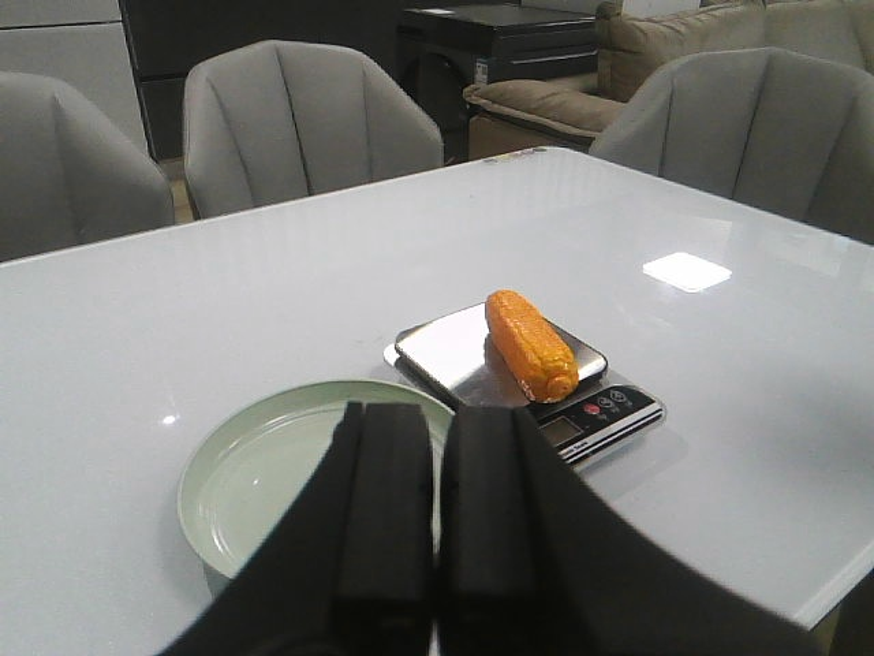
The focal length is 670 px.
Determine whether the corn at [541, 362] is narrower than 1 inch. no
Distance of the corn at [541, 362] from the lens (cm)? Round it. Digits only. 48
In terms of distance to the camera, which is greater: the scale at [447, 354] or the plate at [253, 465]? scale
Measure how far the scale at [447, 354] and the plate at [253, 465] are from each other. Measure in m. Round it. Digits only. 0.17
